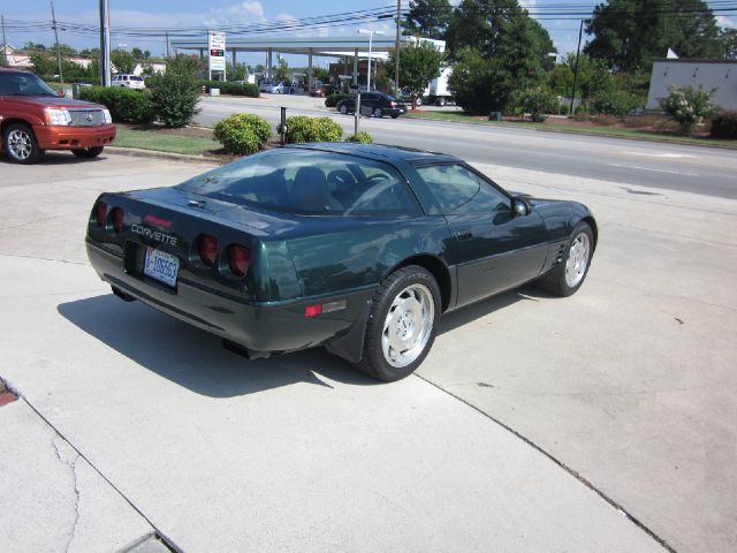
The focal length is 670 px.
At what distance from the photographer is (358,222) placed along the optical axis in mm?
3854

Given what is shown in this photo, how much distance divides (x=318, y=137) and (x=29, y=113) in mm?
5549

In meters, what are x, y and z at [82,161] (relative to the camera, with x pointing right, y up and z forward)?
(-5.43, 2.17, 12.78)

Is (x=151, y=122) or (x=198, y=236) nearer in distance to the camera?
(x=198, y=236)

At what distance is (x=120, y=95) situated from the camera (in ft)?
62.7

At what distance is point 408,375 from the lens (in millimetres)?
4160

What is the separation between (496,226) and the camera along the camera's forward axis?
479 centimetres

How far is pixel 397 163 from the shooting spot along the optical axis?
441 cm

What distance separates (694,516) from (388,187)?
245cm

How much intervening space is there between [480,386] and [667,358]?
5.11 ft

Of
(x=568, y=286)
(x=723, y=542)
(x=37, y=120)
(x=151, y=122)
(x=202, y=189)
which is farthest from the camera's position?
(x=151, y=122)

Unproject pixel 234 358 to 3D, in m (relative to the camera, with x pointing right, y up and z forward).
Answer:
(-0.85, -0.52, 4.26)

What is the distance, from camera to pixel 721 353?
491cm

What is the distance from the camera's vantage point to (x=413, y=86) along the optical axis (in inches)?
2074

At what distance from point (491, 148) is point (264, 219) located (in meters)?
19.5

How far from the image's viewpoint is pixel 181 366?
4078mm

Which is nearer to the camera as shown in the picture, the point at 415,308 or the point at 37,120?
the point at 415,308

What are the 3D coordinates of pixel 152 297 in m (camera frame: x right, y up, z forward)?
(-1.27, -0.13, 3.97)

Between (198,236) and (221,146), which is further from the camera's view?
(221,146)

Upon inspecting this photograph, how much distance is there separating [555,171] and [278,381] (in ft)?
45.1

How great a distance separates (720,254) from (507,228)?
4.58 meters

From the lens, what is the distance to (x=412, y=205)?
427 centimetres

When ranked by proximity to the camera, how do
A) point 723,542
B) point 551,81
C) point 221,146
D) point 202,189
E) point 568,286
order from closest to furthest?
1. point 723,542
2. point 202,189
3. point 568,286
4. point 221,146
5. point 551,81
